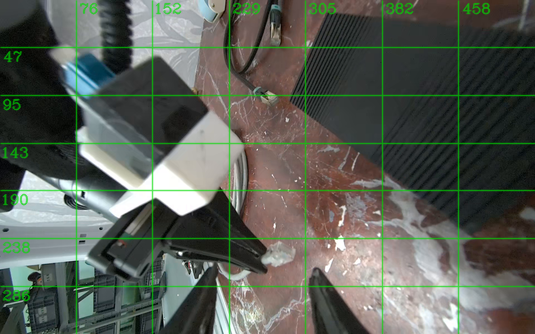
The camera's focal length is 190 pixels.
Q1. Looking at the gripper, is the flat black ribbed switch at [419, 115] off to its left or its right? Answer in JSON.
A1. {"answer": "right"}

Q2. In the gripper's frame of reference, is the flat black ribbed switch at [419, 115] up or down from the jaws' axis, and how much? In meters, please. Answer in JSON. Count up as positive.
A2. {"up_m": 0.068}

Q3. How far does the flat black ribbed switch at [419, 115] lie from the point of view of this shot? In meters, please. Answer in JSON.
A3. {"answer_m": 0.090}

